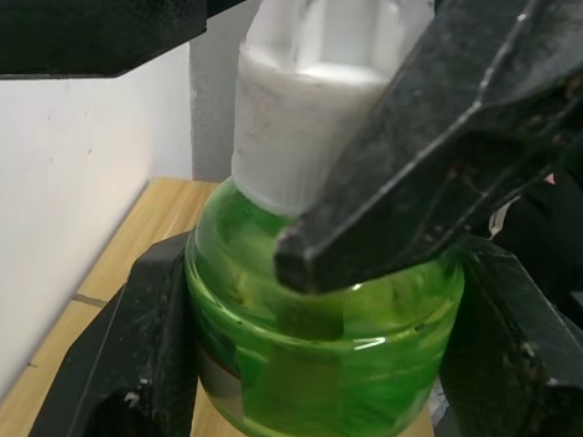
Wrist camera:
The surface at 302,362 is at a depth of 6.3 centimeters.
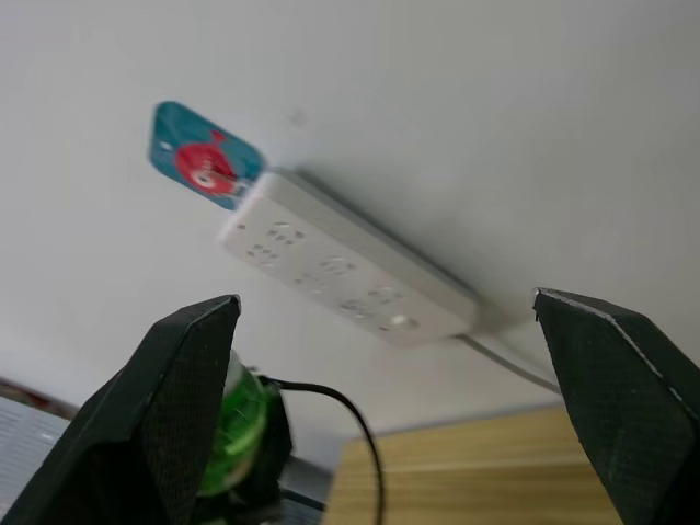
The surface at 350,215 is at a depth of 28.7 centimeters.
